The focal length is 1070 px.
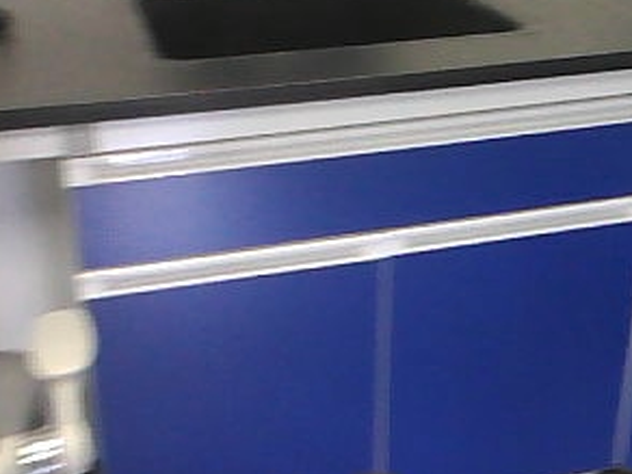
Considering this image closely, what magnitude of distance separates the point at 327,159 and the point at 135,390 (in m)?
0.384

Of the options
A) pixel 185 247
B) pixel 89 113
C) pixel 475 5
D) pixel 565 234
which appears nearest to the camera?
pixel 89 113

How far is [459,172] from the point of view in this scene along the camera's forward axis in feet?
4.430

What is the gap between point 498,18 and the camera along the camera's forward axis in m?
1.507

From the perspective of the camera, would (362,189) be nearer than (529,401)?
Yes

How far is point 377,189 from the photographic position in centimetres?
133.0

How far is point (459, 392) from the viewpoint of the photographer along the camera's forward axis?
4.923ft

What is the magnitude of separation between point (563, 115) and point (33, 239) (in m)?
0.709

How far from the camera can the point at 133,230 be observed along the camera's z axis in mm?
1267

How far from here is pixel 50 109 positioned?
46.45 inches

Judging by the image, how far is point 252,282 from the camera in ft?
4.392

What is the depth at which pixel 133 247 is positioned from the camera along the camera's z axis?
1.276 m

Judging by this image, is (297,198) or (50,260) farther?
(50,260)

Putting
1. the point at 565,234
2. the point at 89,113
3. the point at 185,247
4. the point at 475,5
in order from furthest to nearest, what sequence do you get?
the point at 475,5
the point at 565,234
the point at 185,247
the point at 89,113

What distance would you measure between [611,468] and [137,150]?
98.5cm

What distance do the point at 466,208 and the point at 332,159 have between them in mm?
200

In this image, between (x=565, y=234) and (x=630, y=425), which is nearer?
(x=565, y=234)

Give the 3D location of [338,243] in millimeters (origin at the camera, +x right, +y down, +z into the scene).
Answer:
(29, 8, 1349)

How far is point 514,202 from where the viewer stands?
4.562 feet

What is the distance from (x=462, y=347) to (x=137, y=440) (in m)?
0.456

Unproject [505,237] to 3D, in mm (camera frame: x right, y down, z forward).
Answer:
(250, 0, 1410)

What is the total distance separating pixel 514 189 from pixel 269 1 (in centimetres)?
50.8

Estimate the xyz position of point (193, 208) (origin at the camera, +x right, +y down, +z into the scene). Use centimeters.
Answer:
(-14.5, -3.3, 127.6)
